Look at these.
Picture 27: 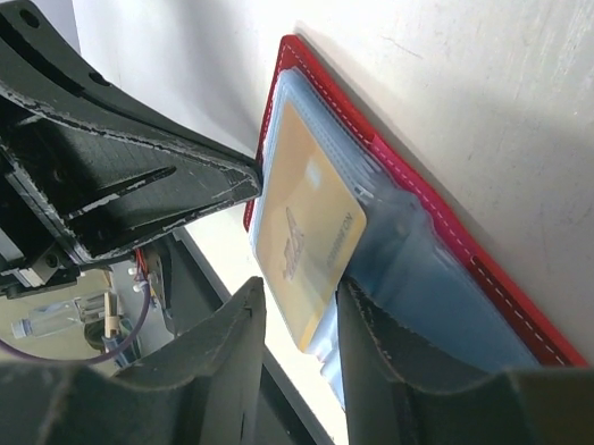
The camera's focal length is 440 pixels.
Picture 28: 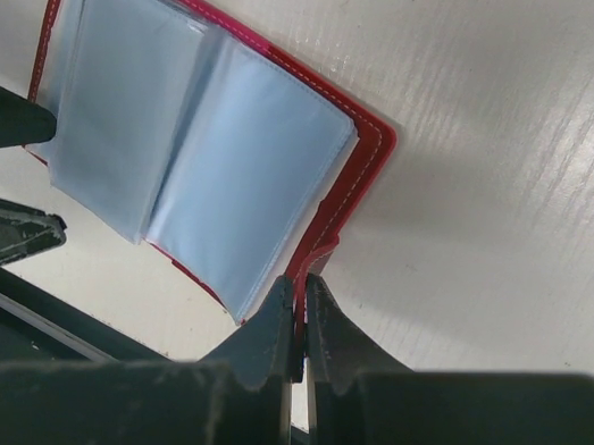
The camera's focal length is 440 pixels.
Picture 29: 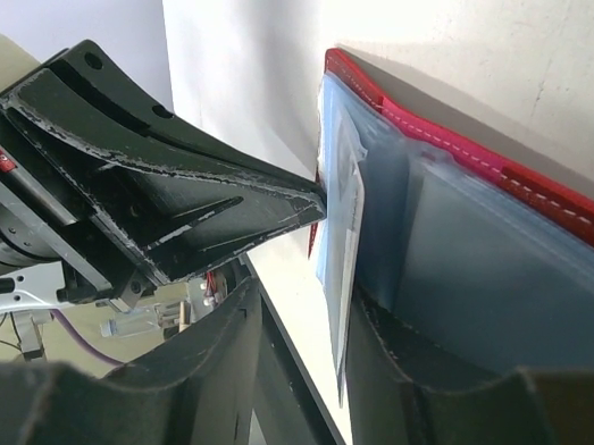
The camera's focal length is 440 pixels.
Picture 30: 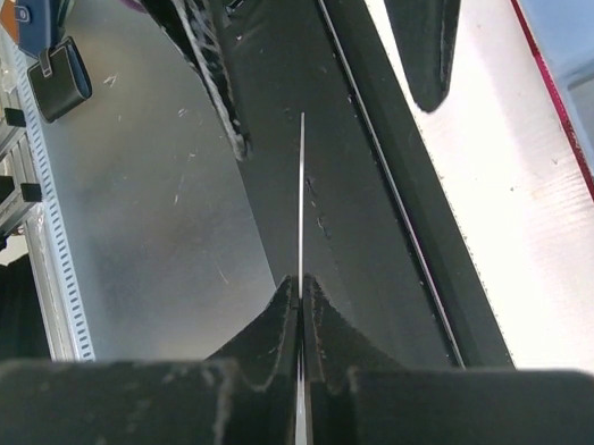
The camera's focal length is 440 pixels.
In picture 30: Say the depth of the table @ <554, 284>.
266 mm

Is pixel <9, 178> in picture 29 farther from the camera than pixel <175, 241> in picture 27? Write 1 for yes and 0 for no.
0

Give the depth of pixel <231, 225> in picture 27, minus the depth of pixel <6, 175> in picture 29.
84 mm

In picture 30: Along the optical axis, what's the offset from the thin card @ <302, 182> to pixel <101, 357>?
195 mm

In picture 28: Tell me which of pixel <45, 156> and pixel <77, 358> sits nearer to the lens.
Pixel <45, 156>

